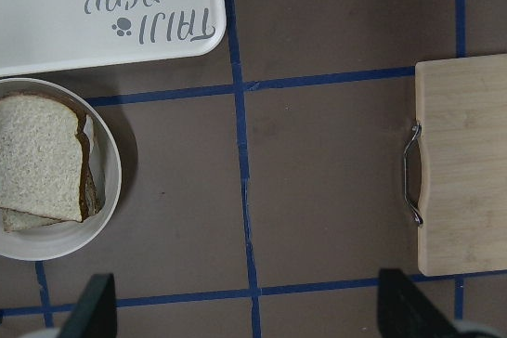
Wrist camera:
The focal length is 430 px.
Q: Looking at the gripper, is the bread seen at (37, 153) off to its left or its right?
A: Left
